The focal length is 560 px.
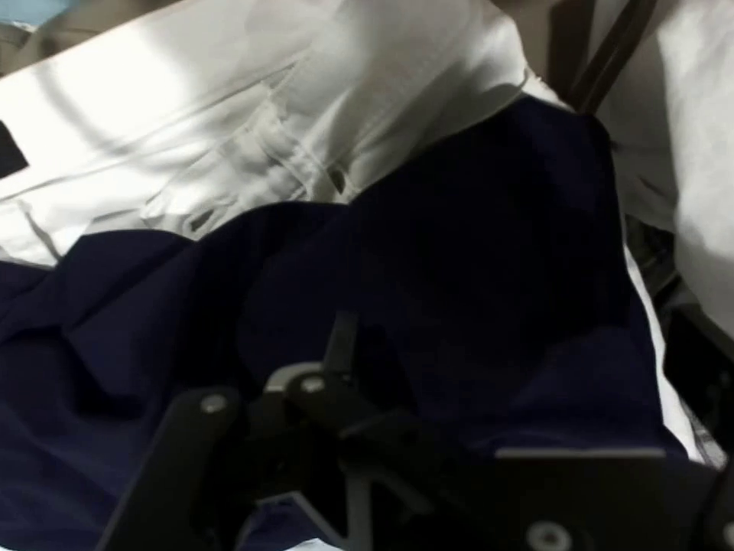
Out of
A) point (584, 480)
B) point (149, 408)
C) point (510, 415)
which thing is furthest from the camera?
point (149, 408)

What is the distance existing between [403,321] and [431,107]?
0.288 feet

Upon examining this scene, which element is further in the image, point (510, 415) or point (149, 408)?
point (149, 408)

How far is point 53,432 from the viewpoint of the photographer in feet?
0.688

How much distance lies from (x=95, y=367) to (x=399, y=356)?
112 mm

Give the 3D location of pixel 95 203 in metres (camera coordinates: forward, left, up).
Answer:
(0.244, 0.113, 0.030)

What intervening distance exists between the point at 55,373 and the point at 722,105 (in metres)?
0.230

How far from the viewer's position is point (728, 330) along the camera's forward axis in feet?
0.495

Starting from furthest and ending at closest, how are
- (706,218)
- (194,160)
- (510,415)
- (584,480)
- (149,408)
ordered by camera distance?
(194,160)
(149,408)
(510,415)
(706,218)
(584,480)

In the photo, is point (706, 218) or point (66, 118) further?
point (66, 118)

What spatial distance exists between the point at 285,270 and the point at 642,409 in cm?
13.1

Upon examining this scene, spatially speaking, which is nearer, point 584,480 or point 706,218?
point 584,480

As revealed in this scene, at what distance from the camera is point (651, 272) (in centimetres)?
24.7

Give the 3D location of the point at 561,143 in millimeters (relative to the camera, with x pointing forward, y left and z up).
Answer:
(202, -72, 49)

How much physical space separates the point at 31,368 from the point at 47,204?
67 mm

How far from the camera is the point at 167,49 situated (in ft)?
0.763

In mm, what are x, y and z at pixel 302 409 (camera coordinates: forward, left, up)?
(112, 13, -27)

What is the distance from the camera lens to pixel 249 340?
210 millimetres

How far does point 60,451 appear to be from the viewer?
0.212 meters

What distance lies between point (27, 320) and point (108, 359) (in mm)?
42

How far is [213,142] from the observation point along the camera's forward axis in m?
0.243

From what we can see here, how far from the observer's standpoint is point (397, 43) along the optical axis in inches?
8.05

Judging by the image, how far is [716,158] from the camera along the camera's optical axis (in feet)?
0.446
